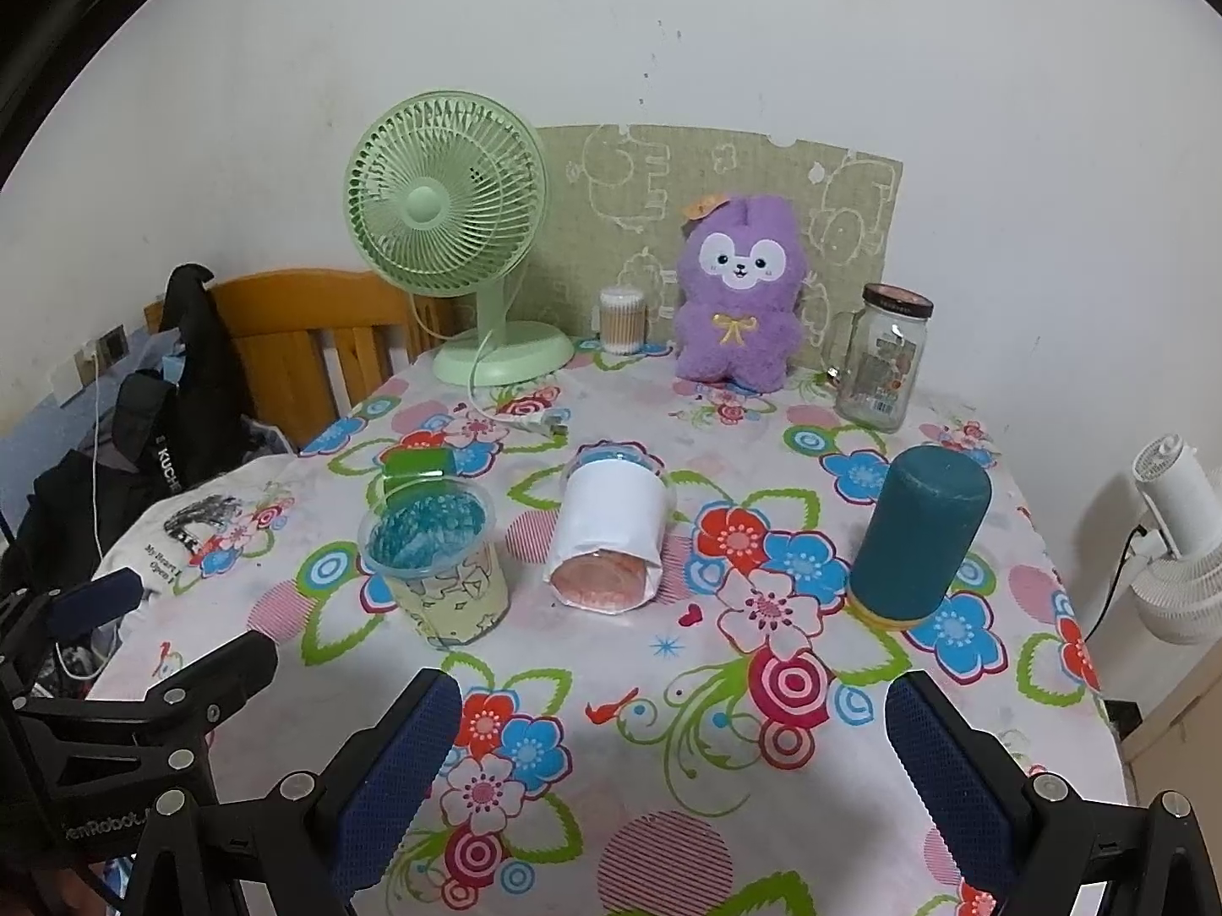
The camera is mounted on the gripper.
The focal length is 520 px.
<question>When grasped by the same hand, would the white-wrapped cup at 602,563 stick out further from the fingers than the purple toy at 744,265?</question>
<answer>no</answer>
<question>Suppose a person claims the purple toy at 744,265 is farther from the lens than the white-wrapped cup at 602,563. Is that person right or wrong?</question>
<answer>right</answer>
